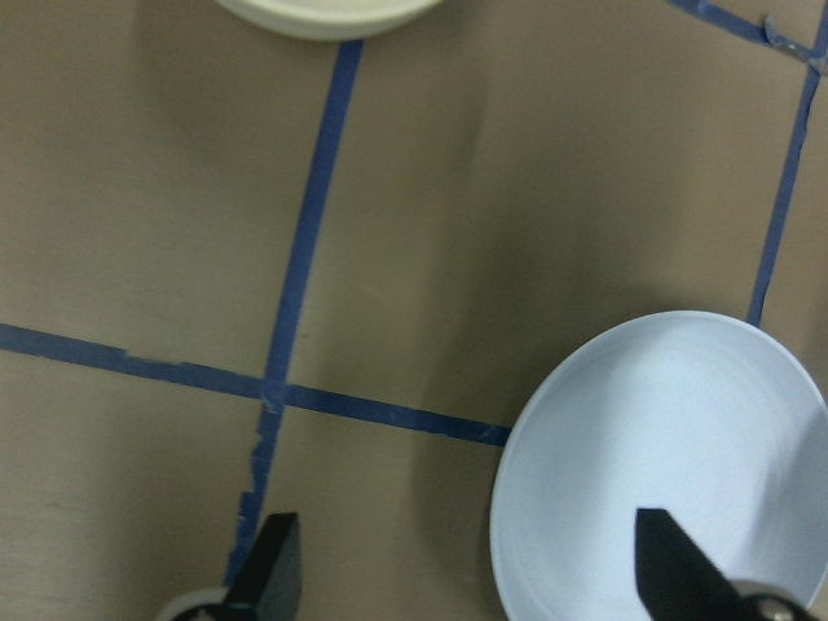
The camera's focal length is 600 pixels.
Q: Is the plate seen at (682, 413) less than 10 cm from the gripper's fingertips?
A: No
